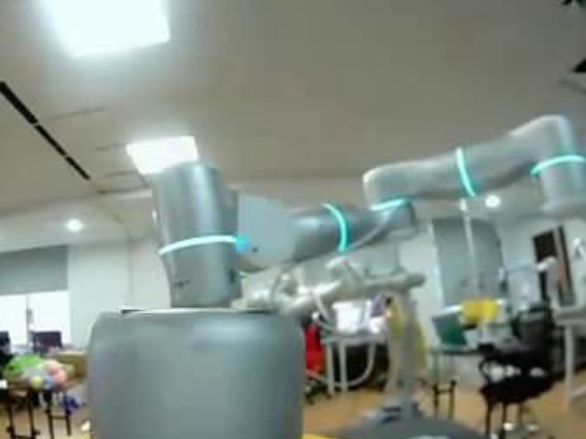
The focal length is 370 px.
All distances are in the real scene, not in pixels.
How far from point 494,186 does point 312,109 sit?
250.0cm

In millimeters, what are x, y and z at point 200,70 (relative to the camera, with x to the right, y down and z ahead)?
(-570, -1026, 2326)

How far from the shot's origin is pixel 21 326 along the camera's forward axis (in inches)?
158.55

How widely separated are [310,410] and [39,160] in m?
3.700

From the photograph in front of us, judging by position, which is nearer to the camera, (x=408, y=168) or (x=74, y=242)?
(x=408, y=168)

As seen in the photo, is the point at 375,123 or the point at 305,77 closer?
the point at 305,77

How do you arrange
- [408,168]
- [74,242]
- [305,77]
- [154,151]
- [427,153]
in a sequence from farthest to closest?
1. [74,242]
2. [427,153]
3. [154,151]
4. [305,77]
5. [408,168]

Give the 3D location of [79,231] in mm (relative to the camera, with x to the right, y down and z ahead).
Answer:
(-2822, 97, 4371)

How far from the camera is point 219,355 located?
66mm

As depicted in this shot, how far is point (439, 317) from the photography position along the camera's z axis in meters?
2.451

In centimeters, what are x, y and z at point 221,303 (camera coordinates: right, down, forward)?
(-8.4, 10.0, 42.7)

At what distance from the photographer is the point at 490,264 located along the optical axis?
4803mm

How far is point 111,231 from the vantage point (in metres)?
4.605

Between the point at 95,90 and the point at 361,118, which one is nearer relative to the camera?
the point at 95,90

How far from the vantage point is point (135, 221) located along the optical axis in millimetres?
4556

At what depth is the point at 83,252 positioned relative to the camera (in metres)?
4.575

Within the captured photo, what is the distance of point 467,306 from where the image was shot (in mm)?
4490

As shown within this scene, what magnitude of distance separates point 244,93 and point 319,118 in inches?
29.87

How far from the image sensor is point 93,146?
2.841m

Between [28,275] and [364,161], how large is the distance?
4.723 meters

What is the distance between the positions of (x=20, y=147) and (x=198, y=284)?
3.084 m

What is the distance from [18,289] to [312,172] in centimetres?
432.8

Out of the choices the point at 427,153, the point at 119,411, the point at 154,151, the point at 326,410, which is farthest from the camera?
the point at 427,153
